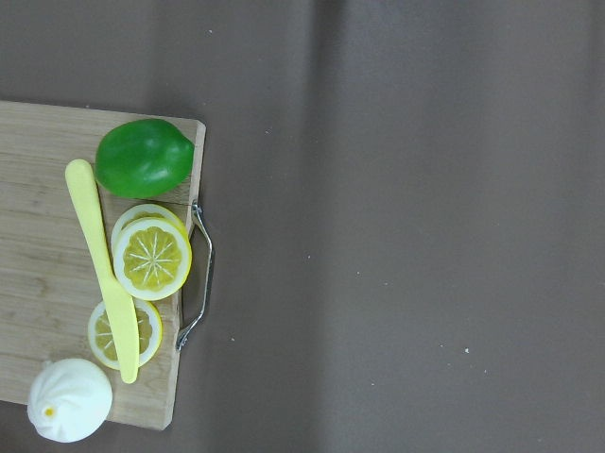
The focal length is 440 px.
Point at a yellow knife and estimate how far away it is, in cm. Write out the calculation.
Position in the image: (78, 172)
Endpoints: (76, 159), (136, 373)
Span in the image = sqrt((136 - 76)^2 + (373 - 159)^2) = 222 px
Physical span ≈ 16.8 cm
Distance from the camera = focal length * physical span / span in the image = 440 * 16.8 / 222 = 33.3 cm
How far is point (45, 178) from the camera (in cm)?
34.2
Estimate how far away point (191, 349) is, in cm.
34.6
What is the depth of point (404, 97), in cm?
32.8
